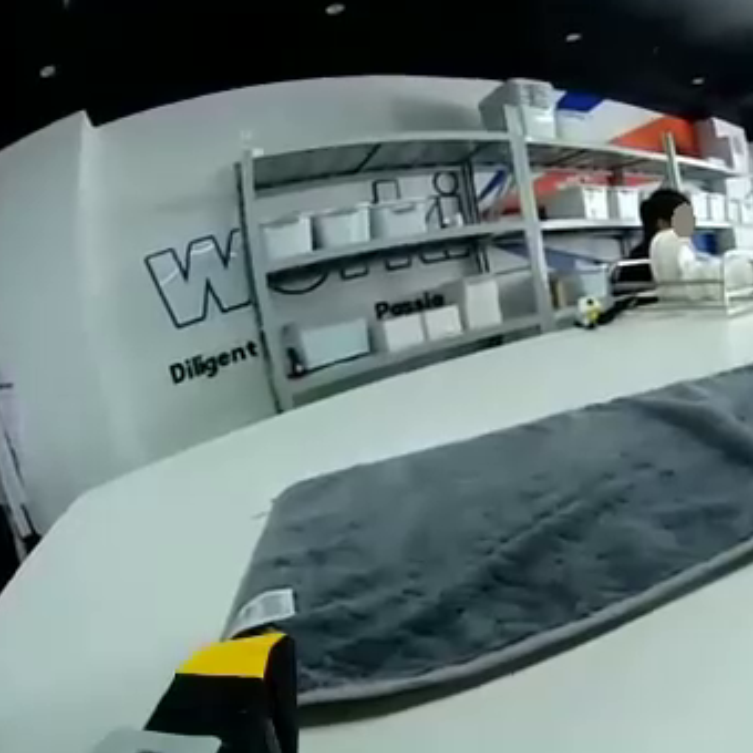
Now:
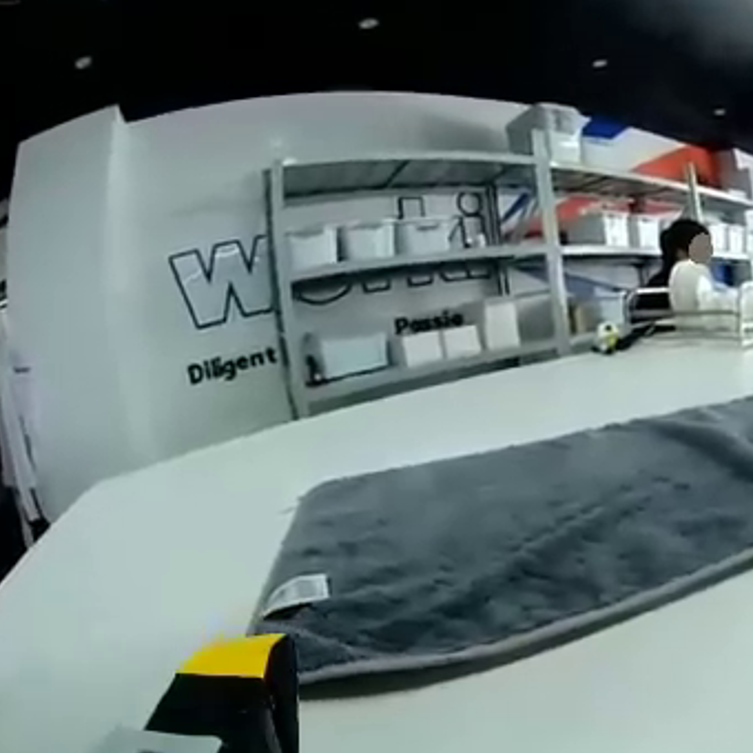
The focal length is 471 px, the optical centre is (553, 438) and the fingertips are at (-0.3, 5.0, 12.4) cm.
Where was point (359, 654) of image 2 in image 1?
[323, 680]
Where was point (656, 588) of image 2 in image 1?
[641, 592]
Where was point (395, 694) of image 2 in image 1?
[365, 721]
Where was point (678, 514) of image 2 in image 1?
[662, 506]
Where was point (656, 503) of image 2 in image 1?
[639, 493]
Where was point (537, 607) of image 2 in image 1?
[511, 621]
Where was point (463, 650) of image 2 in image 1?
[434, 671]
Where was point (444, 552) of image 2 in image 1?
[413, 558]
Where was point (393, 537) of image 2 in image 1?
[364, 541]
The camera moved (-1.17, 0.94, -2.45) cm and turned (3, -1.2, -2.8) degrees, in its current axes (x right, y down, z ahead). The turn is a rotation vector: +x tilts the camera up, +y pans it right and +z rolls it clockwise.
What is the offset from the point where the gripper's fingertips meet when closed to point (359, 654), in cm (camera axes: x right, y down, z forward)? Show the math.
Same point in image 1: (323, 680)
Lens distortion: too large to triangulate
Depth ≈ 20.0 cm
Right of the camera ≈ -9.5 cm
Down from the camera ≈ 10.6 cm
From the fingertips = (right, down, depth) − fingertips = (-9.5, 10.6, 20.0) − (-0.3, 5.0, 12.4) = (-9.2, 5.6, 7.6) cm
If I closed now, would that point be between the fingertips? no
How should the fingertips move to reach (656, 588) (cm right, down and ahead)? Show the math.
Same point in image 1: (641, 592)
Lens distortion: small
With the camera's turn undone = (641, 592) rotated by (-3, 1.2, 2.8) degrees = (645, 625)
Disparity in y = 625 − 588 = 37 px
Pixels from centre = 625 − 438 = 187 px
Depth = (focal length × move down − pixels from centre × move ahead) / disparity = (471 × 0.94 − 187 × (-2.45)) / 37 = (442.74 − (-458.15)) / 37 = 900.89 / 37 = 24.3 cm
Right of the camera ≈ 5.6 cm
Down from the camera ≈ 8.2 cm
From the fingertips = (right, down, depth) − fingertips = (5.6, 8.2, 24.3) − (-0.3, 5.0, 12.4) = (5.9, 3.2, 11.9) cm
If I closed now, would that point be between the fingertips? no
